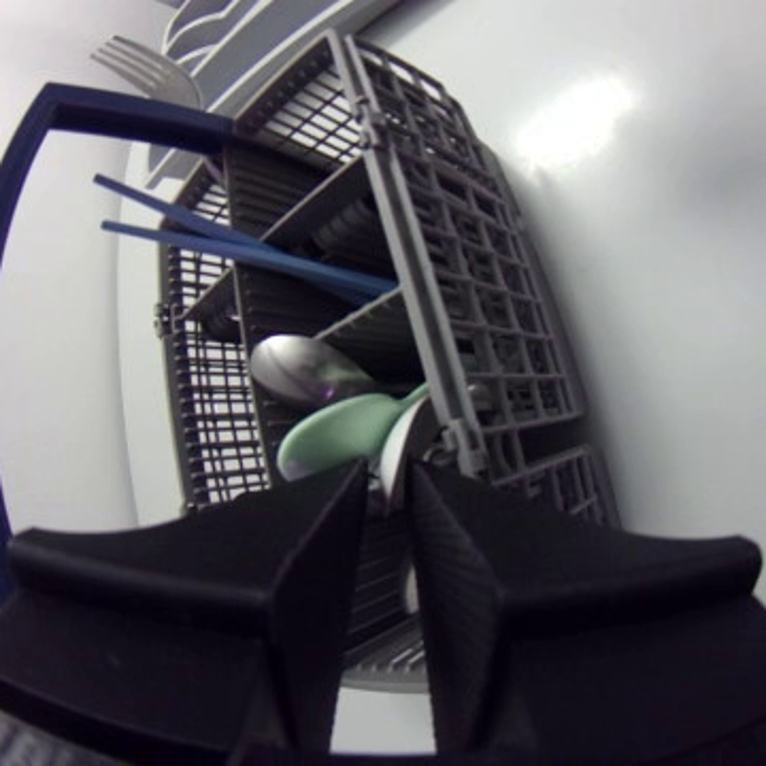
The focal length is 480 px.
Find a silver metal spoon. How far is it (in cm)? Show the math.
Position in the image: (311, 367)
Endpoints: (293, 405), (331, 348)
Span in the image = sqrt((331 - 293)^2 + (405 - 348)^2) = 69 px
Physical span: about 2.3 cm
Depth = focal length * physical span / span in the image = 480 * 2.3 / 69 = 16.0 cm
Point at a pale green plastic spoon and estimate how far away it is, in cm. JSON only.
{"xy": [332, 441], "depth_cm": 11.0}
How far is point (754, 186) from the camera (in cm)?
15.2
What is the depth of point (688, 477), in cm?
16.7
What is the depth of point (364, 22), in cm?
30.3
